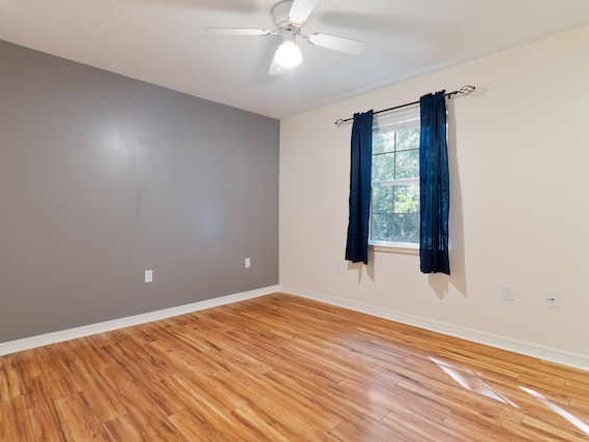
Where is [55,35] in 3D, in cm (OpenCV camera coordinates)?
(-177, -137, 232)

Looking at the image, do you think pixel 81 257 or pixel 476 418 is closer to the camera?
pixel 476 418

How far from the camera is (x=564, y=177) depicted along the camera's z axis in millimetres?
2448

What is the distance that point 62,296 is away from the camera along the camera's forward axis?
8.76ft

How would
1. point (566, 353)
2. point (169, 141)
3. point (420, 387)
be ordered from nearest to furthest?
point (420, 387)
point (566, 353)
point (169, 141)

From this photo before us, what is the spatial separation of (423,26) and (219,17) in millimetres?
1415

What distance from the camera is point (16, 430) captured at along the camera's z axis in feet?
5.14

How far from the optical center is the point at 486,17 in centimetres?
221

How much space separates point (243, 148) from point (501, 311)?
317 centimetres

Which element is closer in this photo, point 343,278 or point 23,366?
point 23,366

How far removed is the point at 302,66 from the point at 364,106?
976 millimetres

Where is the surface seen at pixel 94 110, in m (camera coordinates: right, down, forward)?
(-1.80, -1.00, 2.84)

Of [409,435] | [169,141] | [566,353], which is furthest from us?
[169,141]

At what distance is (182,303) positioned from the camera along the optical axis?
345 cm

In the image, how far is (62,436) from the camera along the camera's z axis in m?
1.54

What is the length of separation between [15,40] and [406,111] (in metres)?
3.36

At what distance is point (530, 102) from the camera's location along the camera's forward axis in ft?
8.44

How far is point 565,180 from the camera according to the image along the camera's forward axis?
8.02 feet

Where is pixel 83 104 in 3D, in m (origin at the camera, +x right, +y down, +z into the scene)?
(-1.86, -1.03, 2.77)

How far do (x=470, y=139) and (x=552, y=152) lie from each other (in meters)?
0.58

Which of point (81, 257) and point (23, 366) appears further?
point (81, 257)

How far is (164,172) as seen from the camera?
130 inches

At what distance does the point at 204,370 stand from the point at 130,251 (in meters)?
1.49
